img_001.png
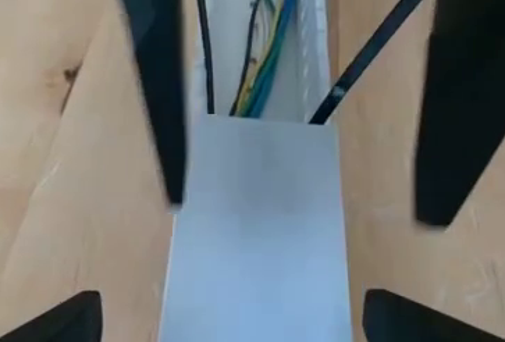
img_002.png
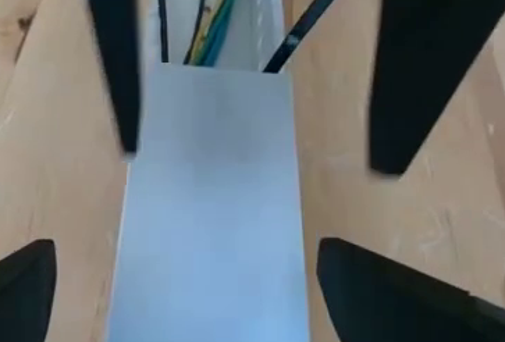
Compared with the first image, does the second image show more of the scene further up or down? down
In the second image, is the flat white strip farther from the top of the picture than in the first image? no
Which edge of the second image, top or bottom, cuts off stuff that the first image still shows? top
